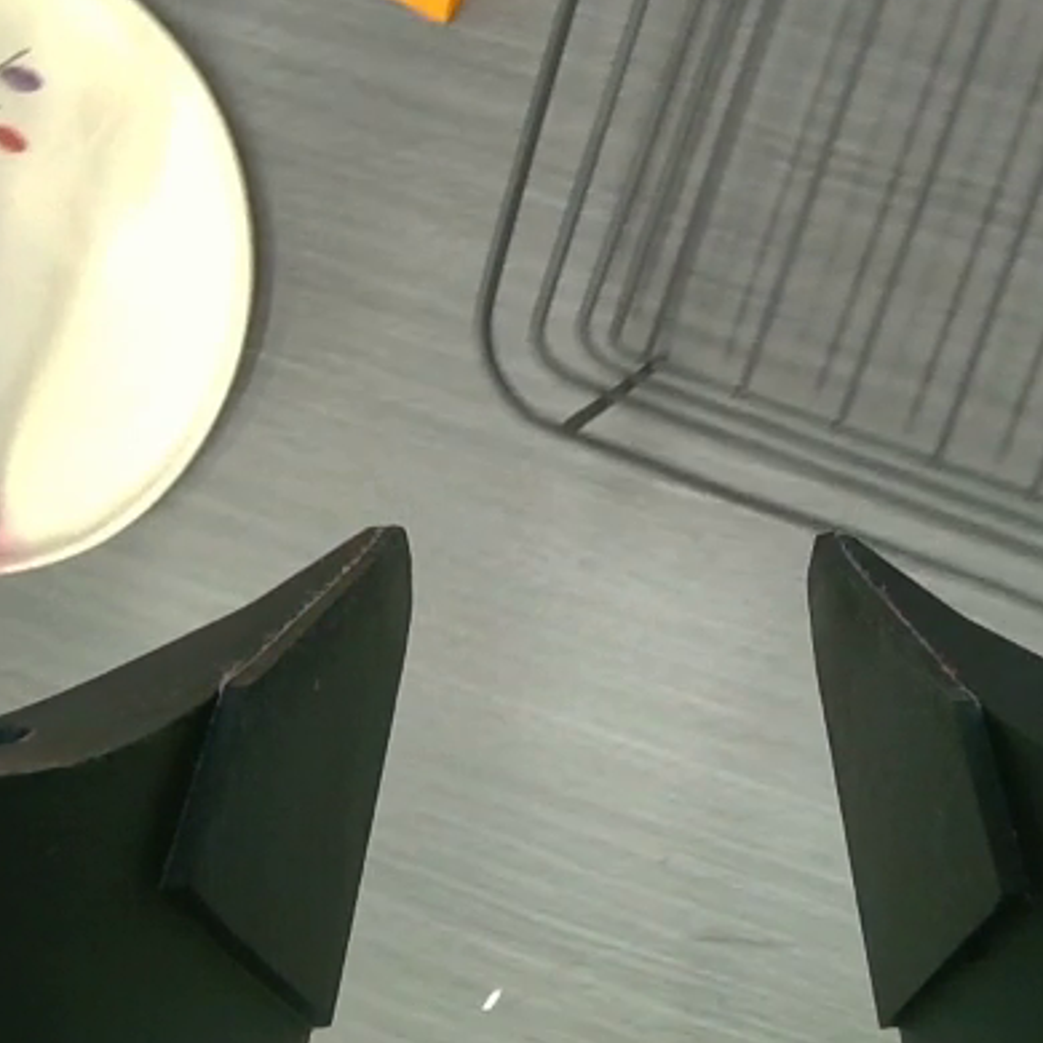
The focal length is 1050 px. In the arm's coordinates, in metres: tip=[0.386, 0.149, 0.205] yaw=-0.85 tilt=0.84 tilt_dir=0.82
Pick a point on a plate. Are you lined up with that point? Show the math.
Plate: pixel (46, 308)
Spot straight below the gripper: (679, 460)
Offset right in the picture ~ -0.211 m
Offset up in the picture ~ 0.047 m
Picture right, in the arm's axes = (cos(yaw), sin(yaw)) = (cos(-0.85), sin(-0.85)) = (0.660, -0.751)
Picture up, in the arm's axes = (-sin(yaw), cos(yaw)) = (0.751, 0.660)
Move = offset right * picture right + offset up * picture up = -0.211 * (0.660, -0.751) + 0.047 * (0.751, 0.660) = (-0.104, 0.189) m
New position = tip + move = (0.386, 0.149) + (-0.104, 0.189) = (0.282, 0.338) m
Distance to move = sqrt((-0.104)**2 + 0.189**2) = 0.216 m
Lined up (within 0.02 m)? 0.216 >= 0.02, so no
